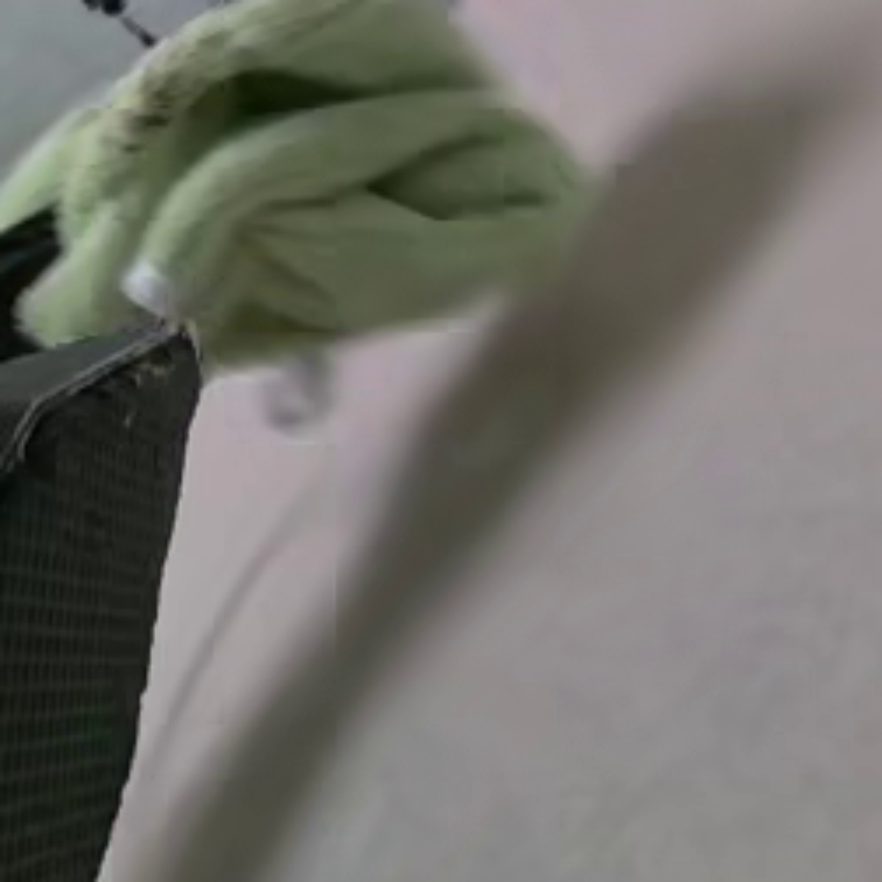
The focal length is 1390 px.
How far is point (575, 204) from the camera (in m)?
0.356
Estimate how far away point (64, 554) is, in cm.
7.6
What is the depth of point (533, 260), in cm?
35.3
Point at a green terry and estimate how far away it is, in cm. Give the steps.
Position in the image: (316, 173)
Edges: (31, 288), (499, 90)
Span in the image = √((499 - 31)² + (288 - 90)²) = 508 px
Real span ≈ 12.7 cm
Depth = focal length × real span / span in the image = 1390 × 12.7 / 508 = 34.8 cm
